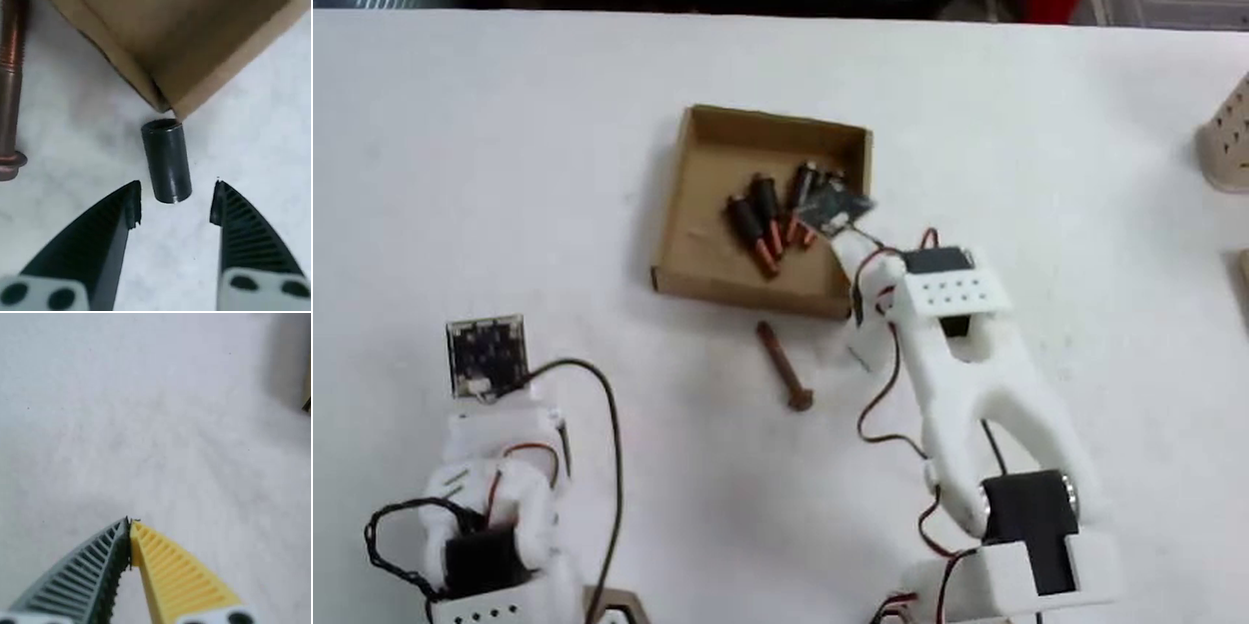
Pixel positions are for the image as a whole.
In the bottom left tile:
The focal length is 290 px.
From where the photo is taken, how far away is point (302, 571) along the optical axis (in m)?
0.151

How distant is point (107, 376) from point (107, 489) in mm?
87

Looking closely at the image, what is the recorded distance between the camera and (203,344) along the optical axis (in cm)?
21.8

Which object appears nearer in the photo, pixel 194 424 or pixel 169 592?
pixel 169 592

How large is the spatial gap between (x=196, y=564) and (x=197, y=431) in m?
0.104

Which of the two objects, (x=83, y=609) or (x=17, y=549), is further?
(x=17, y=549)

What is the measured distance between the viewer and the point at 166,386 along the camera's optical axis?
20.5 cm

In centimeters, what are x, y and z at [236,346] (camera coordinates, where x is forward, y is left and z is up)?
(21.4, -5.8, 8.8)

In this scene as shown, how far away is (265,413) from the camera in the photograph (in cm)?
19.0

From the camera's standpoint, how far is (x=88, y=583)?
90mm

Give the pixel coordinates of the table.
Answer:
(69, 410)

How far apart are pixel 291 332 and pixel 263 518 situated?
0.463 feet

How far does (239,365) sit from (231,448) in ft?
0.215

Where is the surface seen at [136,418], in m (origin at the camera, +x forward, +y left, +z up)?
(0.196, 0.012, 0.033)

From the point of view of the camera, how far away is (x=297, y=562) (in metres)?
0.153

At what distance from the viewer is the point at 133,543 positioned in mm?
122

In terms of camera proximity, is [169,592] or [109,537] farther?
[109,537]

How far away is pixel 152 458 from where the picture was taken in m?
0.183
